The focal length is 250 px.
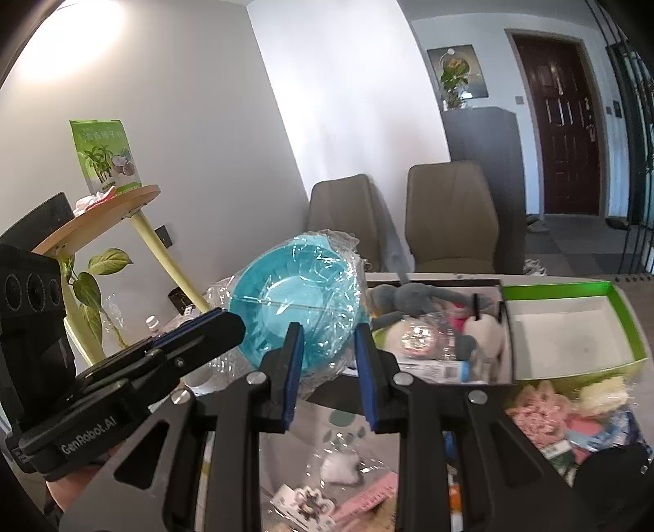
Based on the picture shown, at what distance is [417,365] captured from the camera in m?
0.284

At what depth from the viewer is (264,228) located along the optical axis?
1242 mm

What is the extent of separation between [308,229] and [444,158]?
0.861 metres

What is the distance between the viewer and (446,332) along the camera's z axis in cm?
28.9

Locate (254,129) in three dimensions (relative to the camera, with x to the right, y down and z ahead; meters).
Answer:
(-0.389, -0.715, 1.141)

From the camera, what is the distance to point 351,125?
3.889 feet

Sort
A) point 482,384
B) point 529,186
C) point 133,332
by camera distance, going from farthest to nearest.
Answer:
point 529,186, point 133,332, point 482,384

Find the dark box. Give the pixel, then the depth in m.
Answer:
[482,286], 0.351 m

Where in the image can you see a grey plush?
(413, 298)

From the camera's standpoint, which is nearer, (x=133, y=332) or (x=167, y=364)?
(x=167, y=364)

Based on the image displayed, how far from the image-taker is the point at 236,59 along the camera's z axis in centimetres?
96.1

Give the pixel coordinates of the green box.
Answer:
(572, 327)

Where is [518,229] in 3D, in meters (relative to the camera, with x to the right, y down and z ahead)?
(0.984, -0.189, 1.023)

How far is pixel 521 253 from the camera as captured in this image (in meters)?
1.067

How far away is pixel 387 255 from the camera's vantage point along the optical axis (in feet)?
4.915

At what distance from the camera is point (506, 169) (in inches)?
36.07

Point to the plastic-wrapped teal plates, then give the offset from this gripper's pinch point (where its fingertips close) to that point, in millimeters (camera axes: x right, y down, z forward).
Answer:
(294, 303), offset (-20, -17, 6)

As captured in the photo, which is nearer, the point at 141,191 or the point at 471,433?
the point at 471,433

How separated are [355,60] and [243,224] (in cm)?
102.6

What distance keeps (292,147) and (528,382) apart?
5.076 ft

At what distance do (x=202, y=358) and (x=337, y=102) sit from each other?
1392 millimetres
